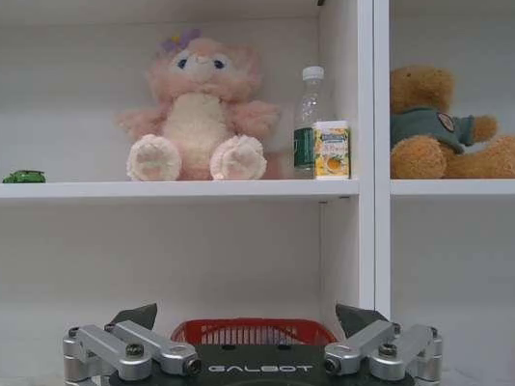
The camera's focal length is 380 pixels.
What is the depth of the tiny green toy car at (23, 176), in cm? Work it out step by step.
Real span ~ 5.0 cm
Edges: (8, 176), (44, 176)
Span in the image = 44 - 8 = 36 px
Distance = focal length * real span / span in the image = 380 * 5.0 / 36 = 52.8 cm
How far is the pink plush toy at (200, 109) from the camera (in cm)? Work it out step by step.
Real span ~ 20.9 cm
Edges: (142, 110), (278, 108)
Span in the image = sqrt((278 - 142)**2 + (110 - 108)**2) = 136 px
Distance = focal length * real span / span in the image = 380 * 20.9 / 136 = 58.4 cm
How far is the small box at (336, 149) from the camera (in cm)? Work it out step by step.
Real span ~ 4.3 cm
Edges: (315, 150), (349, 149)
Span in the image = sqrt((349 - 315)**2 + (150 - 149)**2) = 34 px
Distance = focal length * real span / span in the image = 380 * 4.3 / 34 = 48.1 cm
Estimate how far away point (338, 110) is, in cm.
54.8
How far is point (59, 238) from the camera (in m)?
0.713
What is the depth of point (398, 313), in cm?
69.3
